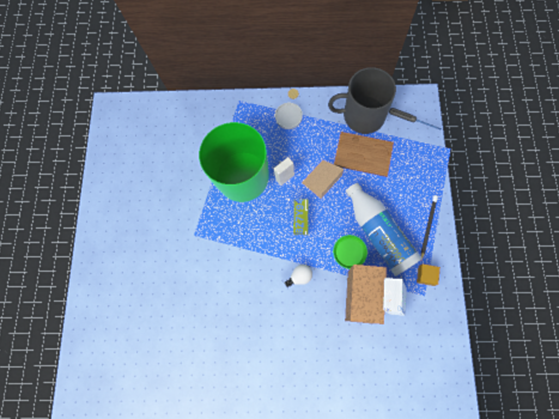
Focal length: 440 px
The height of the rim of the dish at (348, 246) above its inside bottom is 11 millimeters.
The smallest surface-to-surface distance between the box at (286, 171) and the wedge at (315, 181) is 21 millimeters.
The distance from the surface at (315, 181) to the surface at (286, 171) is 69 millimeters.
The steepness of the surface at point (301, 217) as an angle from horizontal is 0 deg.
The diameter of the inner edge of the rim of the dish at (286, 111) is 56 millimeters.
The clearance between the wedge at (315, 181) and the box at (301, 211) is 24 millimeters.
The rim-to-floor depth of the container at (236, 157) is 132 millimeters.
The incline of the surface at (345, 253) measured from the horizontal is 0 deg.
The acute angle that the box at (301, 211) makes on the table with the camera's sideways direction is 89 deg.
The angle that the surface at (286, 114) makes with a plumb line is 89 deg.
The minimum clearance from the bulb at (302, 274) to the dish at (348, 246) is 49 millimeters.
